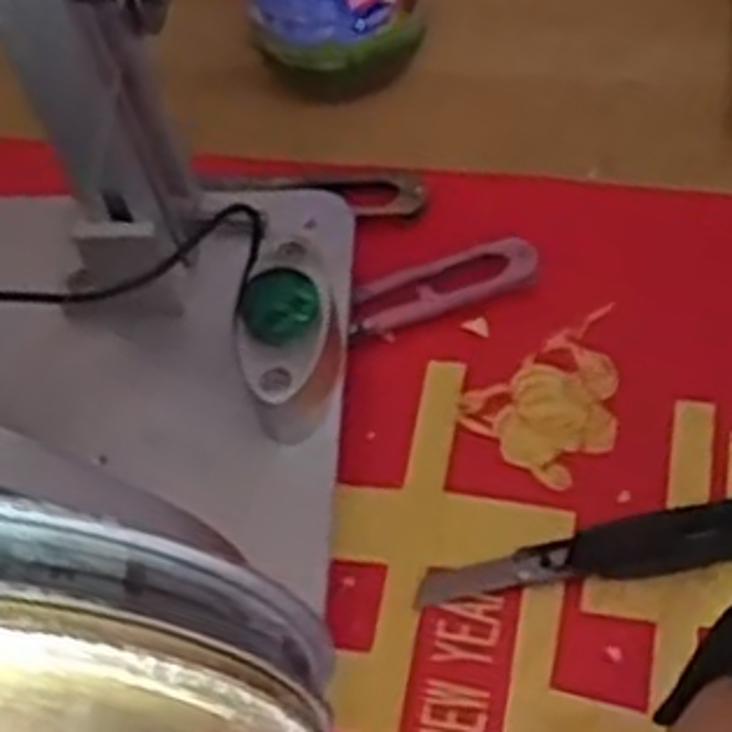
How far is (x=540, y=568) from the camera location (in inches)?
15.86

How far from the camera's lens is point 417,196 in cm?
48.1

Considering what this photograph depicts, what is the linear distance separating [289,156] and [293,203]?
43mm

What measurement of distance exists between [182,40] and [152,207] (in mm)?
147

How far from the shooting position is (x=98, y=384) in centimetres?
43.3

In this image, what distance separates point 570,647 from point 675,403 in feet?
0.285

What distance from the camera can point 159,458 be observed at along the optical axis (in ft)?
1.381

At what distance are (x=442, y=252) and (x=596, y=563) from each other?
0.122m

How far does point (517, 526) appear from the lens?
413 millimetres

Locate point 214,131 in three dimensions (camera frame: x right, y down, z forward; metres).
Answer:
(-0.054, -0.085, 0.507)

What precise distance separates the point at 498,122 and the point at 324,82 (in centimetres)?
6.7

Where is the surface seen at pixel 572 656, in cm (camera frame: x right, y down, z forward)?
(5.9, 8.3, 39.4)

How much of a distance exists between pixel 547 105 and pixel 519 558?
0.601 ft

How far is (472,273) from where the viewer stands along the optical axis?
0.458 m

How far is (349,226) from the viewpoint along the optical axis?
0.469 meters

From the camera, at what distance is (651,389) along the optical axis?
1.426 feet

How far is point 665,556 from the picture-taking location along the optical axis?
0.403 metres

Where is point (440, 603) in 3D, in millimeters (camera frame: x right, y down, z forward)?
(22, 69, 404)
